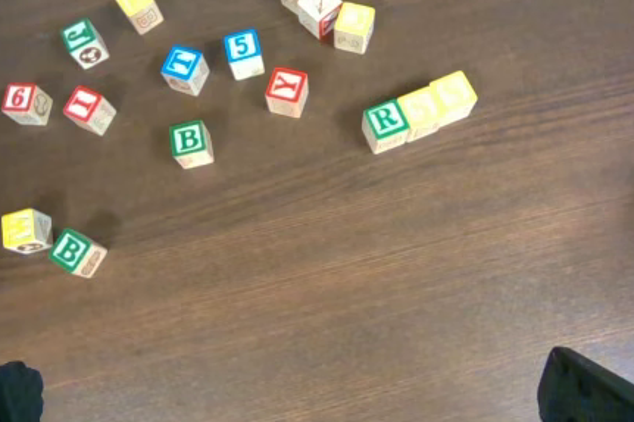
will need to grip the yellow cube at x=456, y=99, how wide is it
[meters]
About 0.032 m.
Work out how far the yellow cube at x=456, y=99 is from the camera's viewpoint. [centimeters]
39.7 cm from the camera.
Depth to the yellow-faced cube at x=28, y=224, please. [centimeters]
It's about 41.6 cm away.
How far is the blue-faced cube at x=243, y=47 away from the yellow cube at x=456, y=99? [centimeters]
Around 19.3 cm.
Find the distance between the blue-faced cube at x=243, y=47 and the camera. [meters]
0.435 m from the camera.
